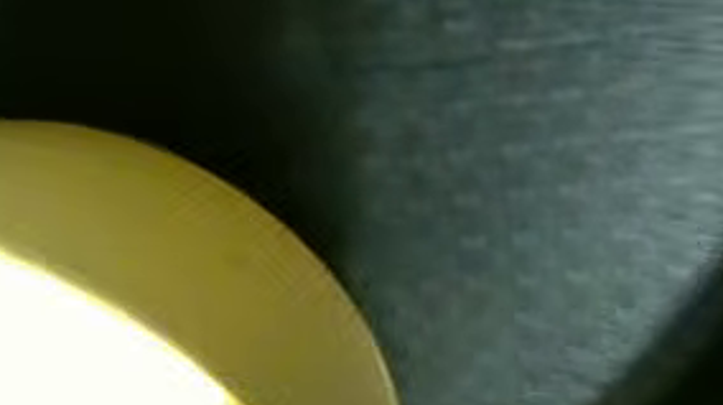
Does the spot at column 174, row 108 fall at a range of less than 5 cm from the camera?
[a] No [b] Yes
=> [a] No
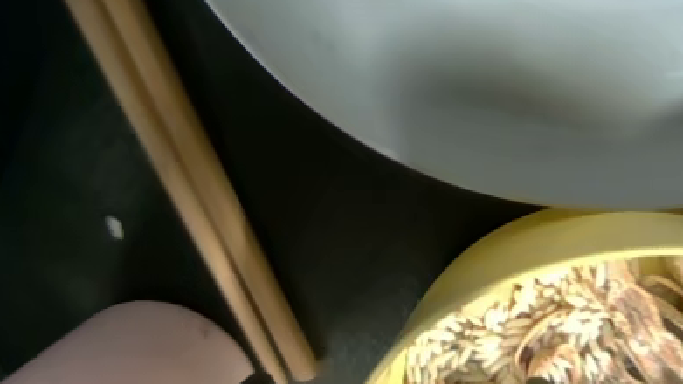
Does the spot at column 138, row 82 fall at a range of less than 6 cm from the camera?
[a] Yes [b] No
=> [b] No
